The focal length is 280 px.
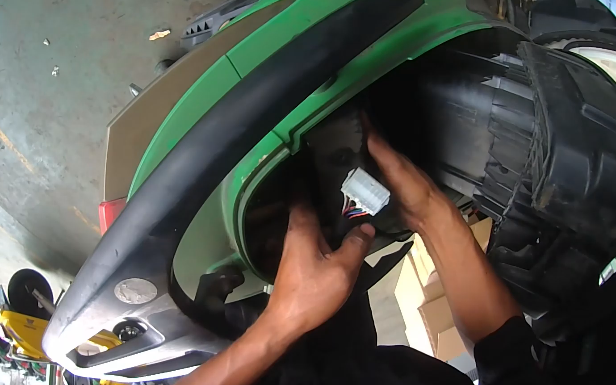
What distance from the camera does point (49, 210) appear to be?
104.7 centimetres

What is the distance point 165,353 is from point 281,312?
0.15 metres

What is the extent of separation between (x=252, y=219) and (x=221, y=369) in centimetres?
15.8

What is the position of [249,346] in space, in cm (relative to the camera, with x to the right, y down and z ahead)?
(-4.6, 13.2, 20.6)

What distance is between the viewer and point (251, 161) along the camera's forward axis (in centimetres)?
20.2

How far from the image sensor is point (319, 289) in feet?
0.65

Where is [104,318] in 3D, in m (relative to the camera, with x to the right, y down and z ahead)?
(-0.155, 0.100, 0.154)

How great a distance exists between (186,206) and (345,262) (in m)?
0.12

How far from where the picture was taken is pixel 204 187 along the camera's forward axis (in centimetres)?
14.2

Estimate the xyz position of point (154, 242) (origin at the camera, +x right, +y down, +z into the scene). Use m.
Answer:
(-0.088, 0.029, 0.140)

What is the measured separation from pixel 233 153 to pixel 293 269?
0.11 metres

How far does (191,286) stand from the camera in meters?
0.27

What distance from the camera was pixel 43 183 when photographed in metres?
0.94

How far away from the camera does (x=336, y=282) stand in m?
0.20

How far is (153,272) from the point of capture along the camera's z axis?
15.0 cm

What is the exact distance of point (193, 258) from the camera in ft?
0.83
